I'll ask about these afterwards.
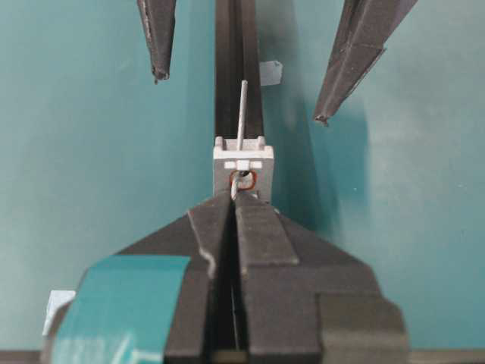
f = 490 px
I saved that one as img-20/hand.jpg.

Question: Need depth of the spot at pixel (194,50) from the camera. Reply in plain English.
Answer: Depth: 0.251 meters.

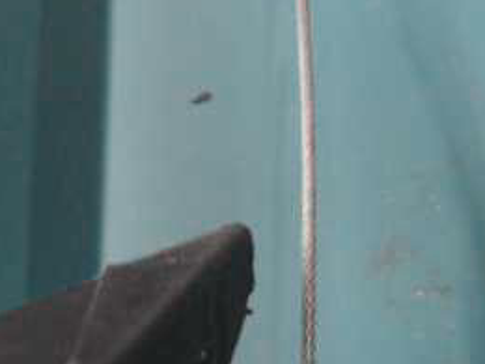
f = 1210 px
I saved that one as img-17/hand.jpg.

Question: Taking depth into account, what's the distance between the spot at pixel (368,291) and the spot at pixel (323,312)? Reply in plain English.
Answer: Looks like 0.009 meters.

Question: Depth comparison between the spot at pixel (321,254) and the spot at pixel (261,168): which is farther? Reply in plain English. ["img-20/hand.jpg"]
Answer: The spot at pixel (261,168) is further.

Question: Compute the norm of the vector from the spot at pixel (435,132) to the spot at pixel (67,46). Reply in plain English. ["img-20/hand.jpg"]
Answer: Estimated: 0.187 meters.

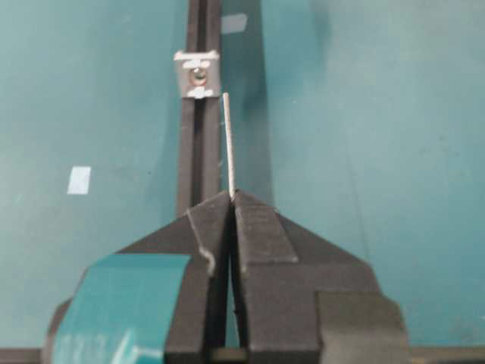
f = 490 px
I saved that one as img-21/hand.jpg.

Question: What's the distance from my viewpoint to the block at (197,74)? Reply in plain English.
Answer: Approximately 0.240 meters.

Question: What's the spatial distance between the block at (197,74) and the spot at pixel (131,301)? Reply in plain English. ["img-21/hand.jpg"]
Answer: Around 0.185 meters.

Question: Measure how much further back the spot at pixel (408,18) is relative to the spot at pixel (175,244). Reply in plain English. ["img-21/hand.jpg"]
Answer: Looks like 0.247 meters.

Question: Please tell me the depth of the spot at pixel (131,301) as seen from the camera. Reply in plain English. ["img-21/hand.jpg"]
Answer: I'd say 0.069 meters.

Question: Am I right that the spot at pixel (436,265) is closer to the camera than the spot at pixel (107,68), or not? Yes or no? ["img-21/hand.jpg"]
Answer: yes

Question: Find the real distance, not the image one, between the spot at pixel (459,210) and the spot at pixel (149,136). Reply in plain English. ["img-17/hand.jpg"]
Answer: Close to 0.059 meters.

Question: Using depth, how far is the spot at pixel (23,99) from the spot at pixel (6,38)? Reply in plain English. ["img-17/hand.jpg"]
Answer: The distance is about 0.013 meters.

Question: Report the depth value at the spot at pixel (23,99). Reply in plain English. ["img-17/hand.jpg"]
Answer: 0.235 meters or so.

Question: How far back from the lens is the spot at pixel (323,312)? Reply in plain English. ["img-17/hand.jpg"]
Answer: Estimated at 0.214 meters.

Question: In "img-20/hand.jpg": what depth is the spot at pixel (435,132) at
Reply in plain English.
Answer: I'd estimate 0.236 meters.

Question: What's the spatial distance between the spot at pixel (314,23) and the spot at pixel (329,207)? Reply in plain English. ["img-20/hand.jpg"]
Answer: About 0.113 meters apart.

